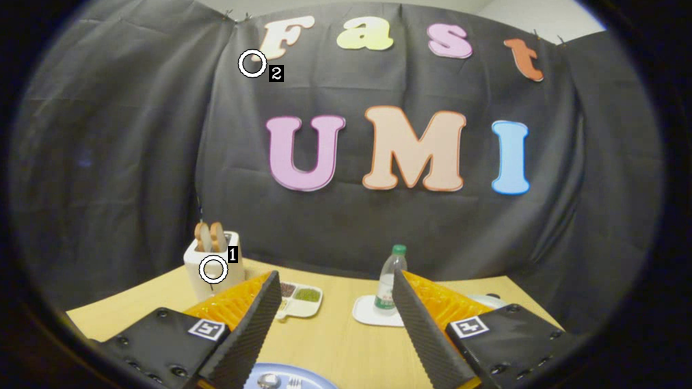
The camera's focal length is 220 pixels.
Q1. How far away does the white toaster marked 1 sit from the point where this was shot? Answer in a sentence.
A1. Measured from the camera, the white toaster marked 1 is 416mm away.

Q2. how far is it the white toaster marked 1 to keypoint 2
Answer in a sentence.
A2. The estimated distance from keypoint 2 to the white toaster marked 1 is 967mm.

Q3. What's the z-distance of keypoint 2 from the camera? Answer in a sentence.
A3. In this image, the depth of keypoint 2 is roughly 790mm.

